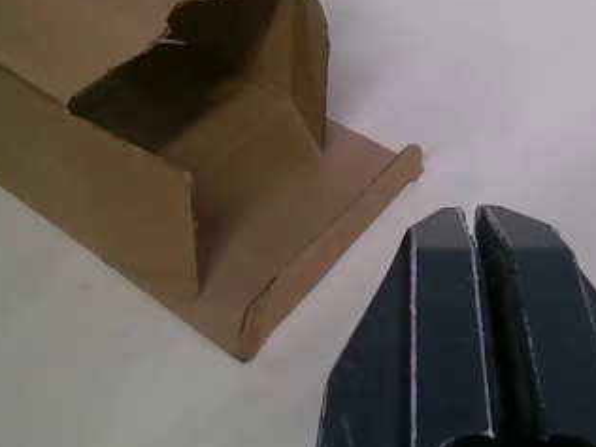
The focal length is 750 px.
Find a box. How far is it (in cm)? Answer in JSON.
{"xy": [148, 29], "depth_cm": 23.3}
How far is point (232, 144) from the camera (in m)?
0.287
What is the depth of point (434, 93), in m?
0.314
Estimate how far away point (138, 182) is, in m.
0.219
